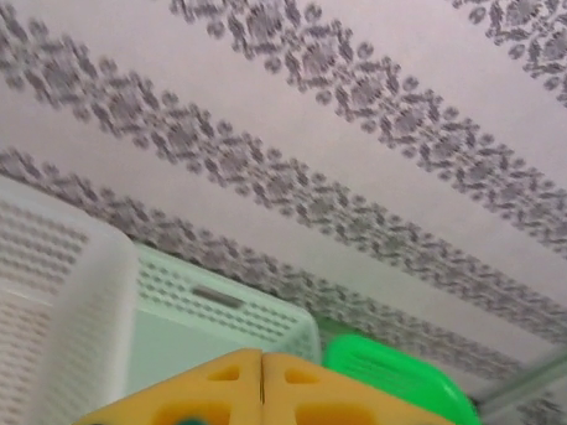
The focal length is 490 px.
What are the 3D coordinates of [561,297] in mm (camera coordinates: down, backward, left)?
(127, -743, -412)

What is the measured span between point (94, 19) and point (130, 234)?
24.6cm

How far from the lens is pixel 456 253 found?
640mm

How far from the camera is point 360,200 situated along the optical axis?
1.812 ft

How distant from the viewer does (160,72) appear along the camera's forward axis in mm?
415

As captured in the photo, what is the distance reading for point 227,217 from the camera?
54.3 centimetres

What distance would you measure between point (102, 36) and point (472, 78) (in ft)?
1.10

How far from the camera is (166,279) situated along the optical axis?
530 mm

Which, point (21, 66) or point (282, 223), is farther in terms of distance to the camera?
point (282, 223)

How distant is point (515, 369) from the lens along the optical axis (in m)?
0.89

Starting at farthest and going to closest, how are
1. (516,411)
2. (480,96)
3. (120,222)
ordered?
(516,411), (120,222), (480,96)

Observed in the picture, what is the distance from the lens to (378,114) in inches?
18.79

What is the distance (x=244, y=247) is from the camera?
22.82 inches

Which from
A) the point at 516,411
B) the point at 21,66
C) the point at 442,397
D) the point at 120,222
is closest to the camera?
the point at 21,66

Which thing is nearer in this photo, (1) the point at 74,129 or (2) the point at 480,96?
(1) the point at 74,129

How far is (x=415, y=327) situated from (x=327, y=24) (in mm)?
504

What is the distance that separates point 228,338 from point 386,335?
27.2 centimetres

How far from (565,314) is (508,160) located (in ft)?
1.21

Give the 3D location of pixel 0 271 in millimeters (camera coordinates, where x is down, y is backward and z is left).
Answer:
(57, -451, 270)

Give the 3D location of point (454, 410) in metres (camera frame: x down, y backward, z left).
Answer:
(0.267, -0.672, -0.230)

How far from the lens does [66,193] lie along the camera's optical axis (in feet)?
1.61

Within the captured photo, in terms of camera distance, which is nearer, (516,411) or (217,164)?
(217,164)

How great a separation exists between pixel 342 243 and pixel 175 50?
308 mm
